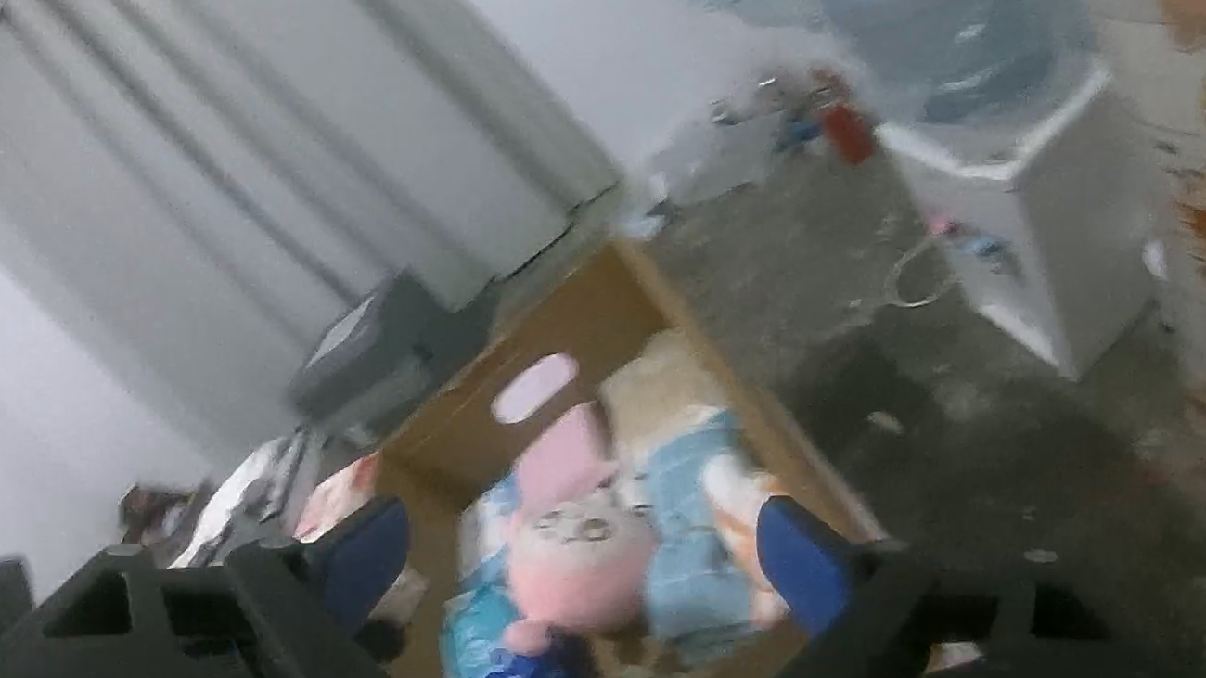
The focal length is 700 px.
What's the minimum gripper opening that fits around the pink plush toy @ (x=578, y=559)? about 8.9 cm
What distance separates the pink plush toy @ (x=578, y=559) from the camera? about 37.7 cm
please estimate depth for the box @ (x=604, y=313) about 55.3 cm
